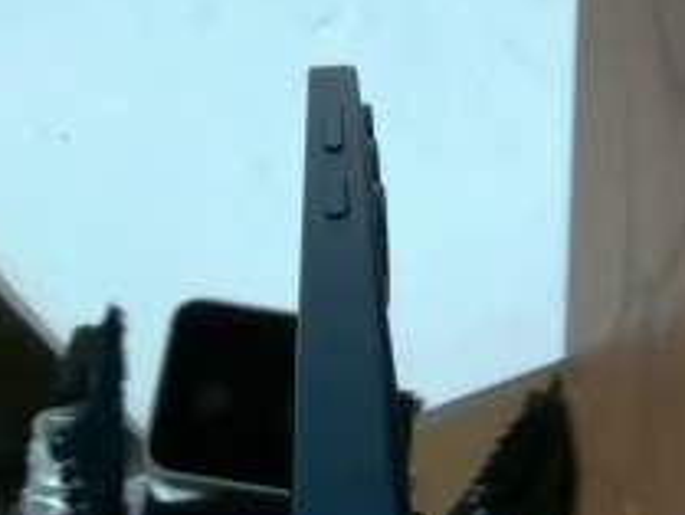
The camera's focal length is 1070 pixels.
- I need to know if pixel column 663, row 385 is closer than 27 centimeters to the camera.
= nope
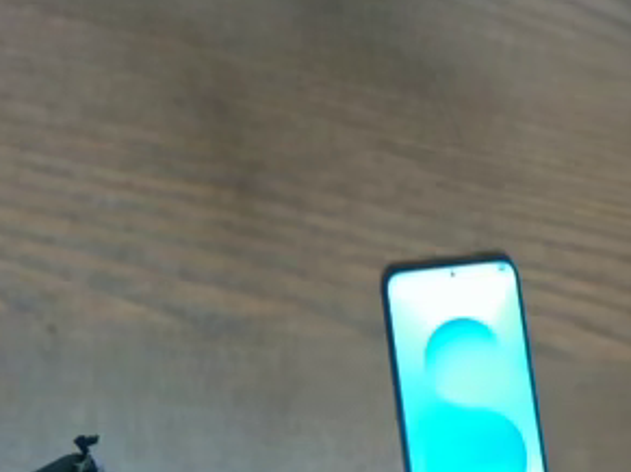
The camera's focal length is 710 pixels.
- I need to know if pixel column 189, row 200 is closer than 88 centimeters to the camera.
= yep
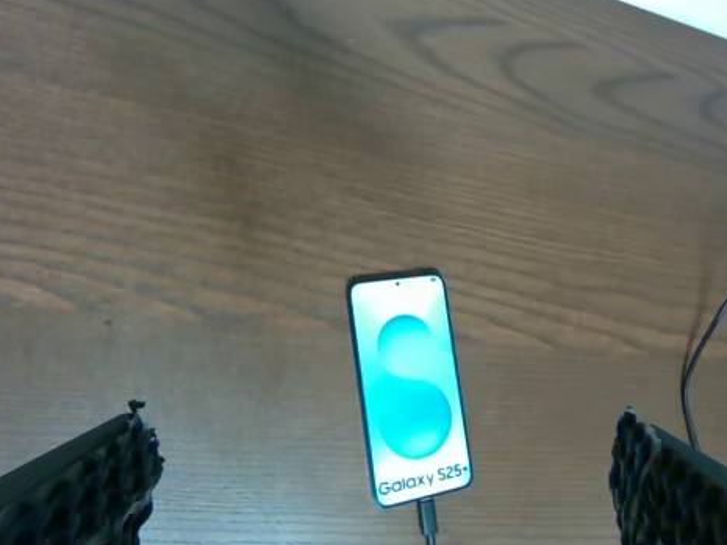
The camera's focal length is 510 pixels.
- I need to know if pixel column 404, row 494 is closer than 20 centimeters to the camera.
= nope
